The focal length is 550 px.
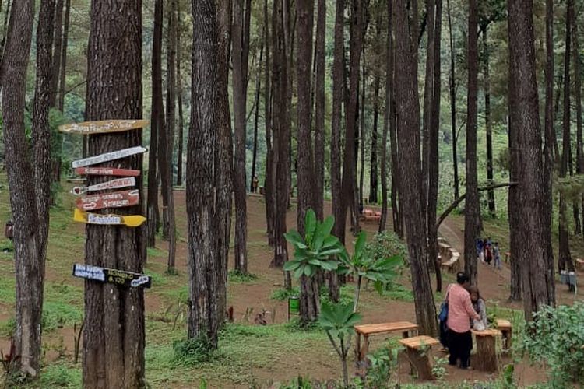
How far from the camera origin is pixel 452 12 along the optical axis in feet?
88.8

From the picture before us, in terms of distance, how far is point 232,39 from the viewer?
14047mm

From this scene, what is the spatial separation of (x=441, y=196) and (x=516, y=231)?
81.9 ft

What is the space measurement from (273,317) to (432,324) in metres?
4.08

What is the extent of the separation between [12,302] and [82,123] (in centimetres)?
855

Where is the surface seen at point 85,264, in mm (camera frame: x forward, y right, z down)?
(3842, -1436, 484)

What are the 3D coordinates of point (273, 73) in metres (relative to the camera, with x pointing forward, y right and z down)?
(18.39, -0.61, -4.02)

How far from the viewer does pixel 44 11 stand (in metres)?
7.12

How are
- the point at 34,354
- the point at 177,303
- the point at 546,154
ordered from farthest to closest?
the point at 546,154 > the point at 177,303 > the point at 34,354

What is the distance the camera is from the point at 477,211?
14.6 m

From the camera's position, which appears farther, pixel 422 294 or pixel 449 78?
pixel 449 78

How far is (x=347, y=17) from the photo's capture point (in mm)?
23969

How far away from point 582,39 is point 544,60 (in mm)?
4809

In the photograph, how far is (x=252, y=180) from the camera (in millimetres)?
35344

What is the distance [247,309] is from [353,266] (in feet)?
26.8

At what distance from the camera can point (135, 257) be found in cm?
386

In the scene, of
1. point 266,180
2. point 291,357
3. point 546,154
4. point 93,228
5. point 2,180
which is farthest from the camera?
point 2,180

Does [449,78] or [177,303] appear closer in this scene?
[177,303]

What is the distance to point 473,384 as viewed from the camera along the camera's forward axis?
5492mm

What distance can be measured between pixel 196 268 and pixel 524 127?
16.3ft

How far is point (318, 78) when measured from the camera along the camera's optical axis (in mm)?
11969

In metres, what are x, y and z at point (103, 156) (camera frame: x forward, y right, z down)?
(3.82, -1.30, -0.26)
